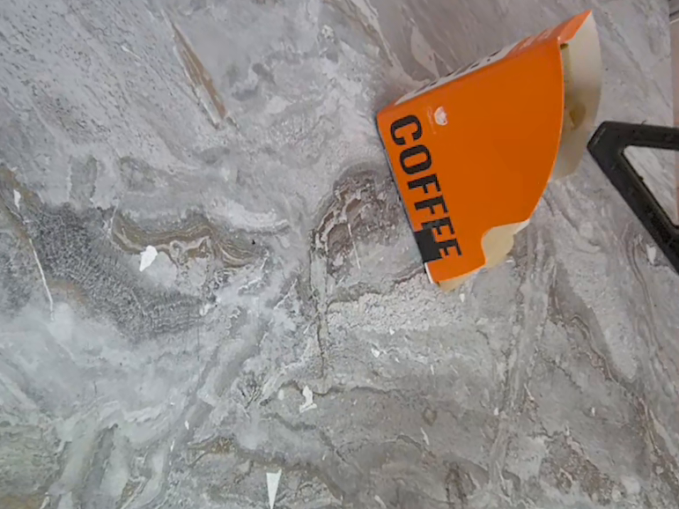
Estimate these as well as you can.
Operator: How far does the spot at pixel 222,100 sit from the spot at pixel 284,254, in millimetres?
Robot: 84 mm
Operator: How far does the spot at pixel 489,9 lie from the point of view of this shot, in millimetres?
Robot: 500 mm
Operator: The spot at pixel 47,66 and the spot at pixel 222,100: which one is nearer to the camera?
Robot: the spot at pixel 47,66
